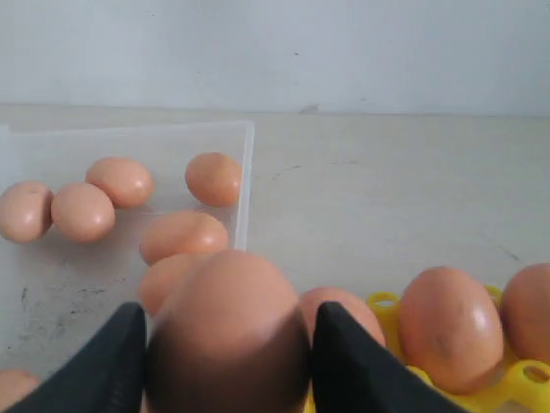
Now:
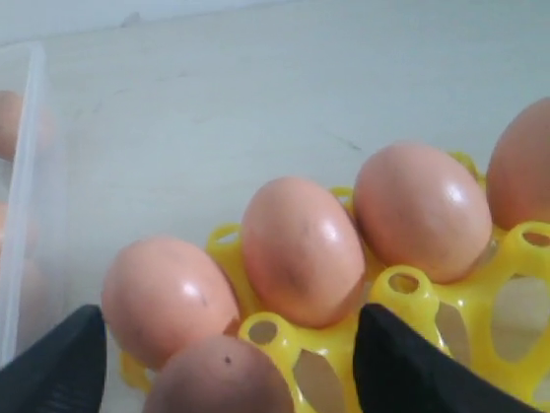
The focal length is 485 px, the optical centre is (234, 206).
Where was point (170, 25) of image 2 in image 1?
[343, 118]
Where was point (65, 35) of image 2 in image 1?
[253, 113]
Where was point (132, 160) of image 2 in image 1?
[301, 225]
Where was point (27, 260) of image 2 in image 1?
hidden
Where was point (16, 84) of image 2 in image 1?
[225, 148]
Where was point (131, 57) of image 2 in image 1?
[307, 140]
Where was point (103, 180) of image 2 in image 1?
[276, 237]
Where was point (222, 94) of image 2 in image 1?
[385, 186]
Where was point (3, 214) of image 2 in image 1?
[214, 246]
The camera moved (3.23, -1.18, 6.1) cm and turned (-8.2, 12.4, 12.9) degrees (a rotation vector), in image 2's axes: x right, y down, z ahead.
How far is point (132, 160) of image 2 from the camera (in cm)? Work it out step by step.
Match in image 1: (301, 225)
Lens distortion: small
Without the rotation = (301, 225) rotated by (8.2, -12.4, -12.9) degrees = (191, 152)
Parallax in x = 191 − 132 = 59 px
Pixels from centre = 191 − 234 = -43 px
Depth = (focal length × move right − pixels from centre × move ahead) / parallax = (485 × 3.23 − (-43) × 6.1) / 59 = (1566.55 − (-262.3)) / 59 = 1828.85 / 59 = 31.0 cm
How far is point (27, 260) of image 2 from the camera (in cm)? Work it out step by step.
Match in image 1: hidden, so can't triangulate
Depth by eye ≈ 18.5 cm
